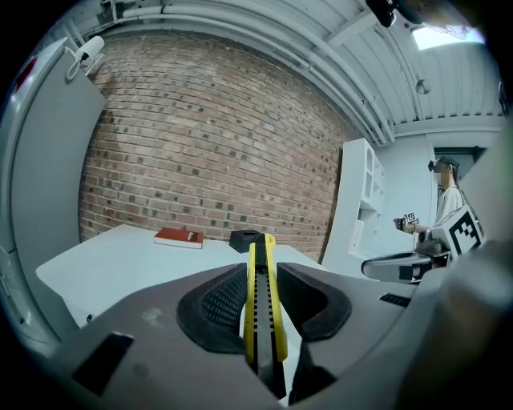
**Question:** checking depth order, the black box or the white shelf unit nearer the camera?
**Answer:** Looking at the black box and the white shelf unit, what sits nearer the lens is the black box.

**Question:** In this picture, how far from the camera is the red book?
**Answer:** Measured from the camera, the red book is 50.2 cm away.

